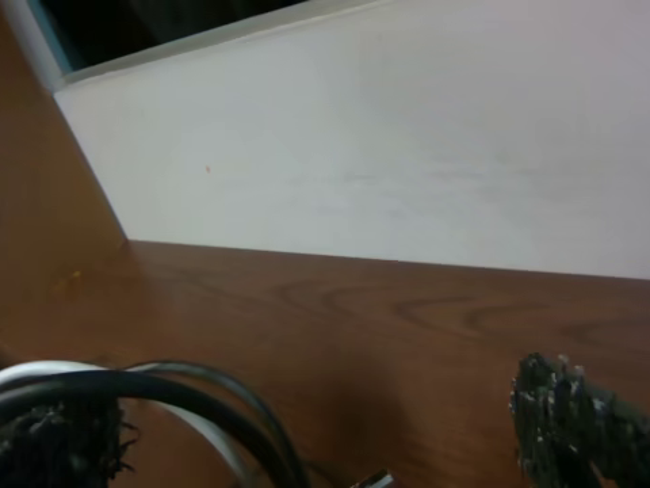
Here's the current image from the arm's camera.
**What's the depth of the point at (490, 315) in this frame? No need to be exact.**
21 inches

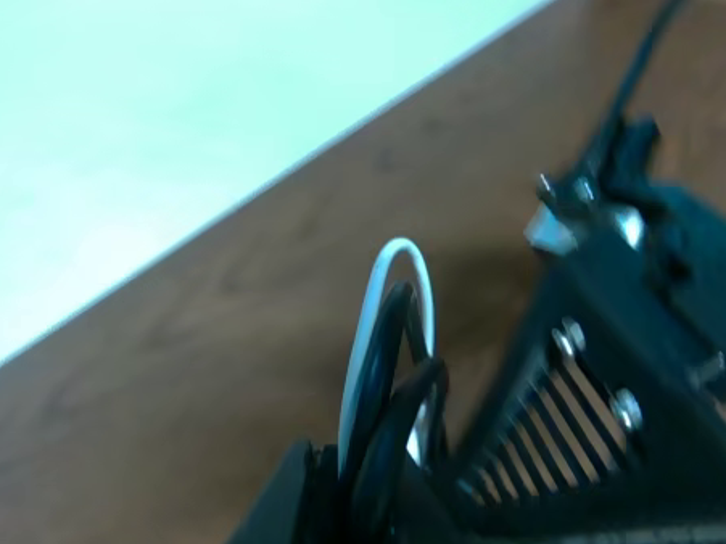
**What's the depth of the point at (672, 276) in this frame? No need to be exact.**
5 inches

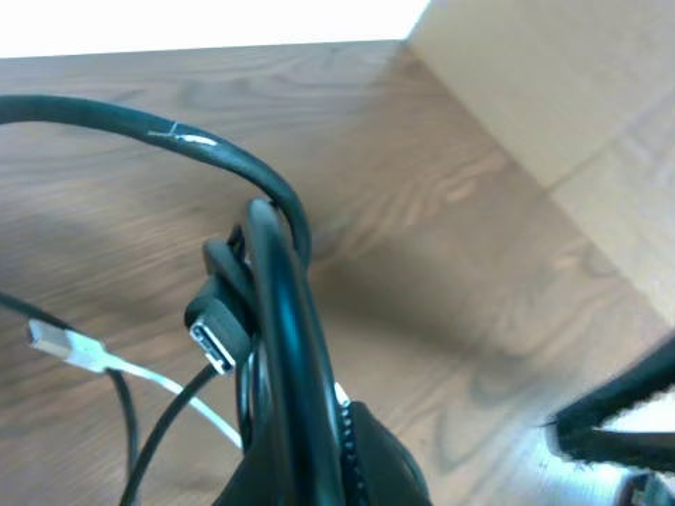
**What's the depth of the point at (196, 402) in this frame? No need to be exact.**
14 inches

